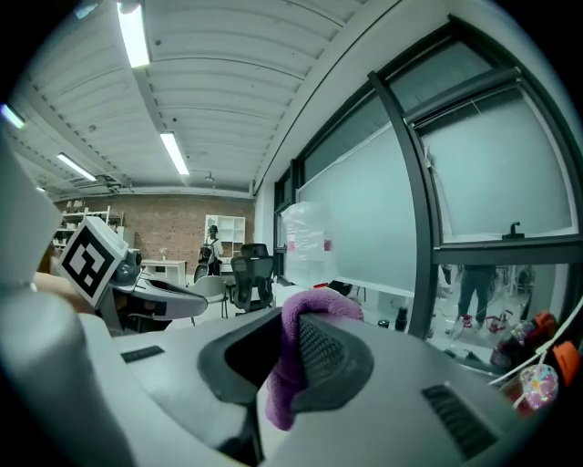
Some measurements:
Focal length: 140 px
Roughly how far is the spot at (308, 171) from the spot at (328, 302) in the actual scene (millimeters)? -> 2212 millimeters or so.
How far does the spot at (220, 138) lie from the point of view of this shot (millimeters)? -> Its depth is about 1819 millimeters.
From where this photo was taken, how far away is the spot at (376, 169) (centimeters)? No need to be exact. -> 89 centimeters from the camera.
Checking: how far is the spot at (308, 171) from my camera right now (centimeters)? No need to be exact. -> 200 centimeters, roughly.
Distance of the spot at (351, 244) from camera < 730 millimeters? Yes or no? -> No
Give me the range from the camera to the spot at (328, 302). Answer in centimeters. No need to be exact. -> I'd estimate 10 centimeters.
